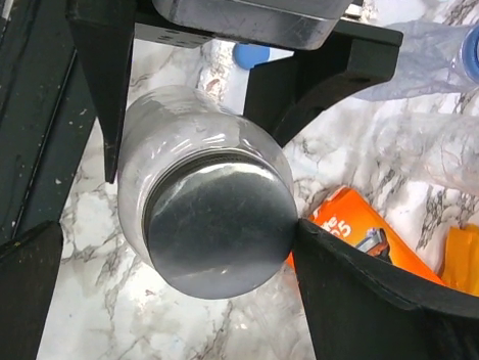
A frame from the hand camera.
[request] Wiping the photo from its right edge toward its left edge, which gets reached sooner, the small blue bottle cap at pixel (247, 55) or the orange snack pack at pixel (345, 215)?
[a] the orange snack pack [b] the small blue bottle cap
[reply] a
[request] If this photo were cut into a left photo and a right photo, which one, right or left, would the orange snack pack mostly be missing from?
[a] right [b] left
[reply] b
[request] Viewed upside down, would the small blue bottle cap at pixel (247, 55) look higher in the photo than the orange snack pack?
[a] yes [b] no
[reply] b
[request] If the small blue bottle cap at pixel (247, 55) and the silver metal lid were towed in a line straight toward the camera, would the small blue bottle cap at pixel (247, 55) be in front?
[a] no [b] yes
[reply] a
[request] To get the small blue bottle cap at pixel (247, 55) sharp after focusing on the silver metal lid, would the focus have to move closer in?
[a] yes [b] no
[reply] b
